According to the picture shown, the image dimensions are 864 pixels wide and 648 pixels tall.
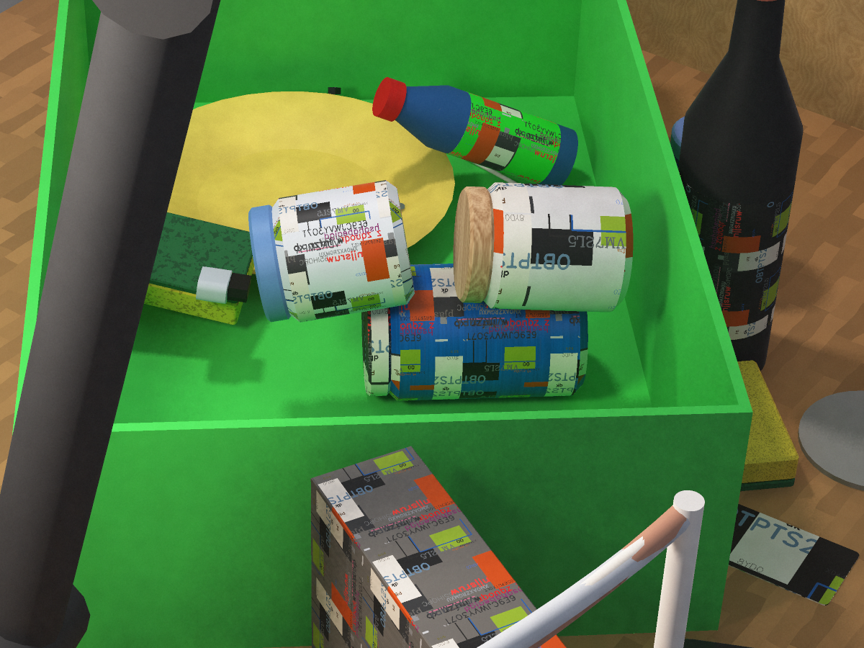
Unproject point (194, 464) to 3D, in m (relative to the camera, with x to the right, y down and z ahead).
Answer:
(-0.129, 0.076, 1.167)

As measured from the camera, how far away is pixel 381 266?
1321 mm

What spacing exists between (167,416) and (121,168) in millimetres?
562

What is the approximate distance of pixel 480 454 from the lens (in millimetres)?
1179

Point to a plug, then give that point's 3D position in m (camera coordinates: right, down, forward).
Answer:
(222, 286), at (-0.138, -0.025, 1.419)

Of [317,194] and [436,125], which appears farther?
[436,125]

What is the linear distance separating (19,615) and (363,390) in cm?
42.7

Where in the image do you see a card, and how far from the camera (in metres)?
(789, 556), 1.332 metres

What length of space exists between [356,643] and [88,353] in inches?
10.89

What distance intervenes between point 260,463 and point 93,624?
0.154 meters

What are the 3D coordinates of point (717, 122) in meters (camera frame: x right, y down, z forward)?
(0.179, -0.127, 1.349)

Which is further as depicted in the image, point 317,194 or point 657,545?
point 317,194

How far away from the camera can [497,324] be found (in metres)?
1.381

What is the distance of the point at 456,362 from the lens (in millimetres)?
1383

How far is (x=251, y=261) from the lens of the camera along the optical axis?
4.827 ft

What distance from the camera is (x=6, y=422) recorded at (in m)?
1.410

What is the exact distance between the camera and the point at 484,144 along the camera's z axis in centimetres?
158.4

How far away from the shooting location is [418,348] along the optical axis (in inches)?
54.23

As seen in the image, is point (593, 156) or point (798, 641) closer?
point (798, 641)
